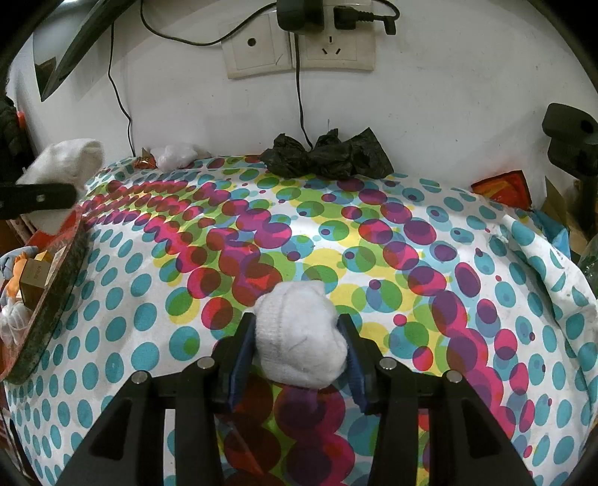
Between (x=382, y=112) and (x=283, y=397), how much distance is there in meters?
0.264

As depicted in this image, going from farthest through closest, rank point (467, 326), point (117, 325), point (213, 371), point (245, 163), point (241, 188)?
point (245, 163) > point (241, 188) > point (117, 325) > point (467, 326) > point (213, 371)

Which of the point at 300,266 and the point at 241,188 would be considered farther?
the point at 241,188

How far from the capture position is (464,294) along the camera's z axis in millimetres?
130

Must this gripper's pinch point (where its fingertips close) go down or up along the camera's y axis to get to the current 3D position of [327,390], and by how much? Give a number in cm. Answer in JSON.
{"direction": "down", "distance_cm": 3.4}

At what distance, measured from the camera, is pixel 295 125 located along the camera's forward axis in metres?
0.244

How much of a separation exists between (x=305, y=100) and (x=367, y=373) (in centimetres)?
26.2

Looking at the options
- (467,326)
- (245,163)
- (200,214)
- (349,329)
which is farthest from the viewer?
(245,163)

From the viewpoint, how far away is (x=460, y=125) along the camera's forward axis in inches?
6.50

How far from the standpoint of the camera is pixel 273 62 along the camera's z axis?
0.599 ft

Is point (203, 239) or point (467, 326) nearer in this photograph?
point (467, 326)

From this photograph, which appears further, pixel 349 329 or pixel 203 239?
pixel 203 239

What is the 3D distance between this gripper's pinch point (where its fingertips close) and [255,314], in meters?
0.031

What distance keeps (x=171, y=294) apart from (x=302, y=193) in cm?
15.3

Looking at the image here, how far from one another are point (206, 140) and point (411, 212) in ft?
0.983

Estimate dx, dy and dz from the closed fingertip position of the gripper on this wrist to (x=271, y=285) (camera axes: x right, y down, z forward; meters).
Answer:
(-0.017, -0.017, 0.026)

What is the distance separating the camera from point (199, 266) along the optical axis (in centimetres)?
17.4

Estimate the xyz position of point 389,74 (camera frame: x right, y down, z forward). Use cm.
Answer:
(9.4, -18.3, 16.0)

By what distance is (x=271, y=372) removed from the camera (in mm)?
98

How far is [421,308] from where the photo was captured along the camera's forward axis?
130 millimetres

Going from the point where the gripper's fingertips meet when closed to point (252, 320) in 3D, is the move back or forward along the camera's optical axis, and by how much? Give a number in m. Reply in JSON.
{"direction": "back", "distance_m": 0.028}

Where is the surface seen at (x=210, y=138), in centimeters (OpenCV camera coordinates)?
(-12.6, -17.8, 29.6)

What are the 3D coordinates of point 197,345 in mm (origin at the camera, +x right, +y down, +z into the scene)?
(-63, 56, 130)

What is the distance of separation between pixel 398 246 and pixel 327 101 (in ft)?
0.569

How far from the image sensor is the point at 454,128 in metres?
0.171

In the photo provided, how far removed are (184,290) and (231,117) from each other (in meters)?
0.235

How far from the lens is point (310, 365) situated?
86mm
